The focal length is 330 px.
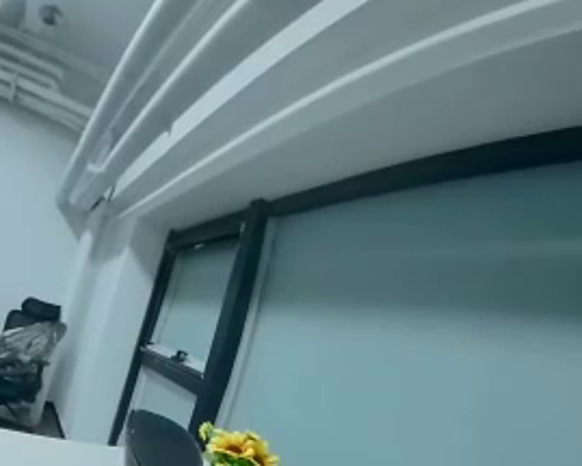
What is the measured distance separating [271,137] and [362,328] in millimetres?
718

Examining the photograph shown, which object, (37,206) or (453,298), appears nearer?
(453,298)

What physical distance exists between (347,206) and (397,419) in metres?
0.77

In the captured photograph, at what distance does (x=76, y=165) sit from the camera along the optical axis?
189.2 centimetres

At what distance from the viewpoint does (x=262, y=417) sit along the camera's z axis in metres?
1.16

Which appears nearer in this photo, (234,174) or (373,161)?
(373,161)

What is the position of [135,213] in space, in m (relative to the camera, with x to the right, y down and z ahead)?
(-1.074, -0.174, 2.167)

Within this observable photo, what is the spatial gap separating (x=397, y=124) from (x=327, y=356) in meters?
0.75

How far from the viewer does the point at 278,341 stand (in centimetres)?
128.7

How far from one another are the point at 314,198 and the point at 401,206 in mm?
355

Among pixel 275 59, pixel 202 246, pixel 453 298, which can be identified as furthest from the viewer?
pixel 202 246

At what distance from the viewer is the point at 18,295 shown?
2163 millimetres

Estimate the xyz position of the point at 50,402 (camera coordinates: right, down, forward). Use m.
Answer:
(-2.167, 1.558, 2.200)

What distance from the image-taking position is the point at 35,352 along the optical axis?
1737mm

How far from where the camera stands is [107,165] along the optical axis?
6.123 feet

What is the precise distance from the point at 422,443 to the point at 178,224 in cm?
180.6

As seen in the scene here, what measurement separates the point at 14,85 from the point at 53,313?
6.619 ft

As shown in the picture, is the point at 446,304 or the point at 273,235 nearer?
the point at 446,304

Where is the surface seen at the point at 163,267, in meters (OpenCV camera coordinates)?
(-0.860, 0.221, 2.134)

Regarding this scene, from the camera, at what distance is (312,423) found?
1030 mm

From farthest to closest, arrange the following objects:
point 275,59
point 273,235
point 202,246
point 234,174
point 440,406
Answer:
point 202,246 > point 273,235 > point 234,174 > point 275,59 > point 440,406

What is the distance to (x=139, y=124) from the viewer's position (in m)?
1.48

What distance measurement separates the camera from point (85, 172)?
2.26 metres
